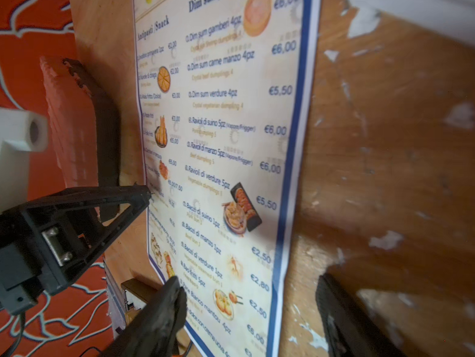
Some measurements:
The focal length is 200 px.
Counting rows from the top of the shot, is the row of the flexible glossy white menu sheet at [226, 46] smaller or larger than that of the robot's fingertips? Smaller
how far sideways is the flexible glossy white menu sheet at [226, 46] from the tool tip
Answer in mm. Left 16 mm
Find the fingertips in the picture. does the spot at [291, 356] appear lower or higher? Lower
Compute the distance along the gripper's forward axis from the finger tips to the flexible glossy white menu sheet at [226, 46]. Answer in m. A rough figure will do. Roughly 0.08 m
